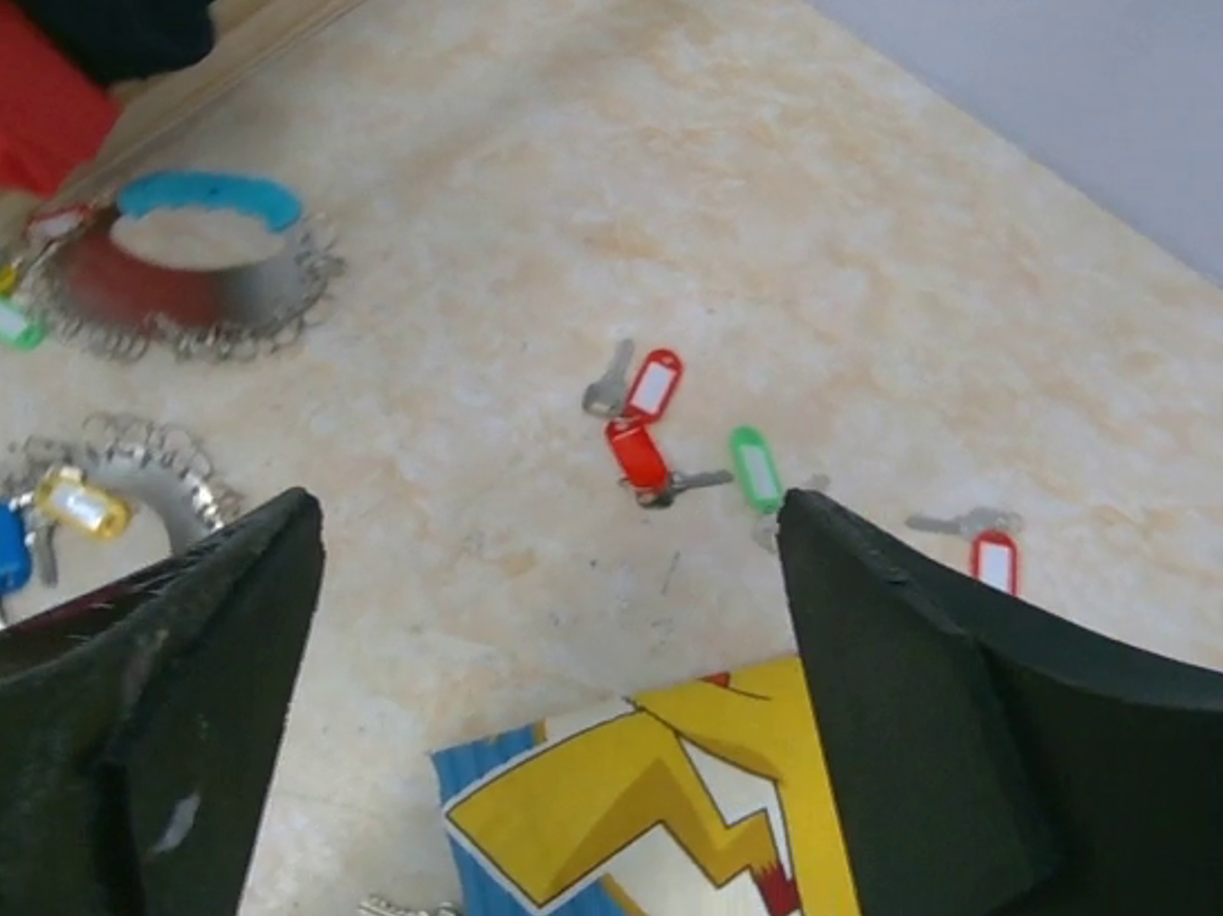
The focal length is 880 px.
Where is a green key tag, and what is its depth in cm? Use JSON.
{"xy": [755, 470], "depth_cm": 46.8}
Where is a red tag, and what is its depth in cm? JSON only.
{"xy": [660, 369], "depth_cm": 49.3}
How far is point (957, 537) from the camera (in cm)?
45.3
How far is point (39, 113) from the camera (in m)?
0.469
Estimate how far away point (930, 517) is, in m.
0.458
